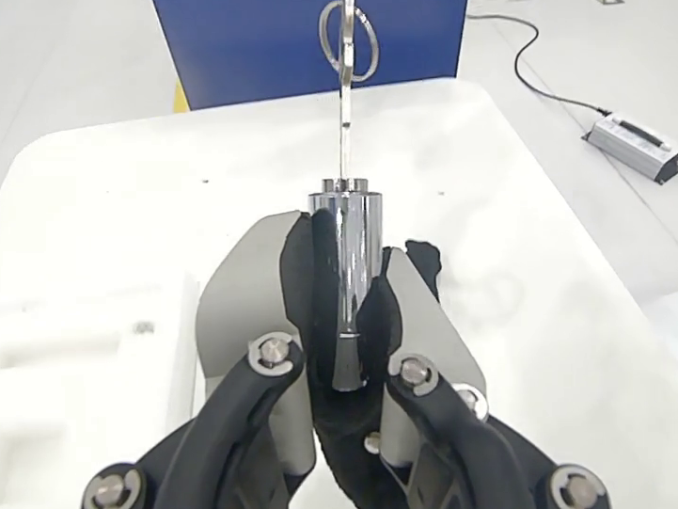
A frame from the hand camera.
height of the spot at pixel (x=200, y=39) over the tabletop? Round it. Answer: Its height is 0.06 m.
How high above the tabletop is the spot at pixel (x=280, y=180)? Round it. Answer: Its height is 0.00 m.
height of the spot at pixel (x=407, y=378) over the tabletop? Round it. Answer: It's 0.24 m up.
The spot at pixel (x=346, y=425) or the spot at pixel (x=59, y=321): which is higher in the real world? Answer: The spot at pixel (x=346, y=425) is higher.
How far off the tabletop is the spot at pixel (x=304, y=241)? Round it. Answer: It's 0.24 m up.
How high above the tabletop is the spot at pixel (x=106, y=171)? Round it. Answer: It's 0.00 m up.
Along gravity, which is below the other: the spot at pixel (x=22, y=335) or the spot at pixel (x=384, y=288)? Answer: It's the spot at pixel (x=22, y=335).
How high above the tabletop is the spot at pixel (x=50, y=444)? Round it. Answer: It's 0.03 m up.
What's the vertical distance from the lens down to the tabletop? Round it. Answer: The camera is at 0.32 m.
